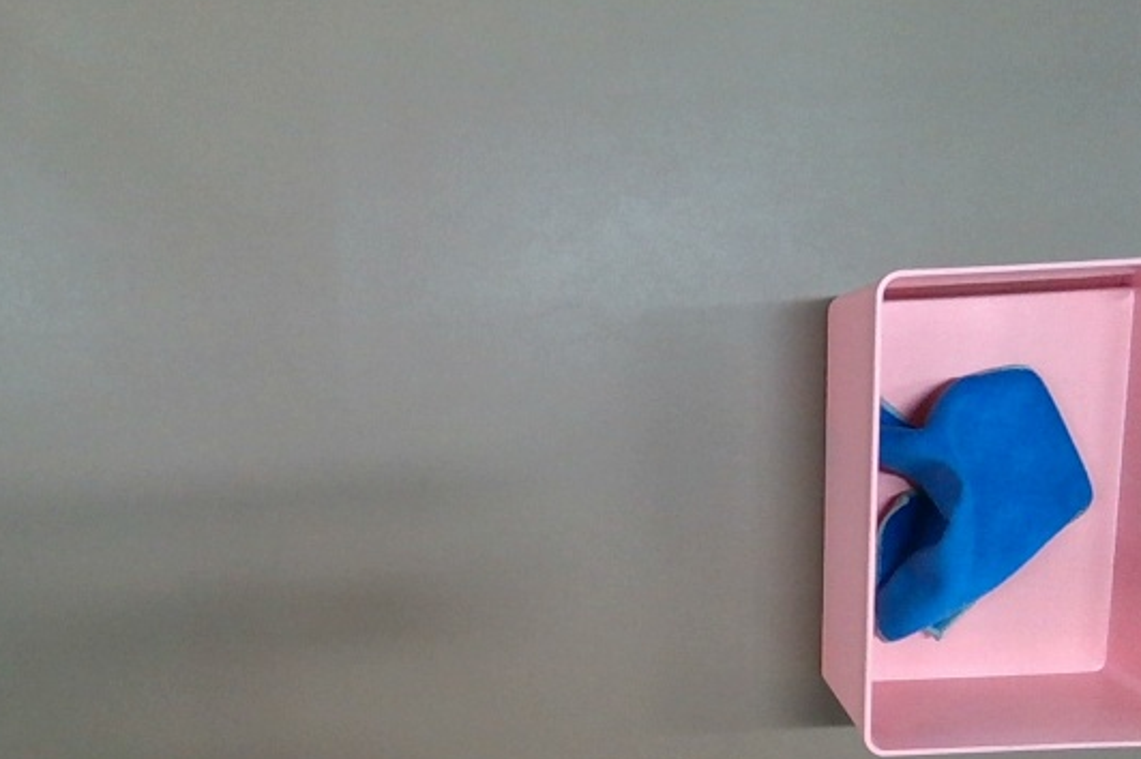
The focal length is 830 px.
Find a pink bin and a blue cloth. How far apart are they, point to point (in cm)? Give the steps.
Pink bin: at (1049, 667), depth ≈ 65.3 cm
Blue cloth: at (991, 464), depth ≈ 58.8 cm
Gap in the image plane ≈ 18.3 cm
Depth gap = 65.3 - 58.8 = 6.5 cm
Distance = √(gap in the image plane² + depth gap²) = √(18.3² + 6.5²) = 19.4 cm
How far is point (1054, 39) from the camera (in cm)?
57.5
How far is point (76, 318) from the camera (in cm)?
62.9
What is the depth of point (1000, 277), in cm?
54.3
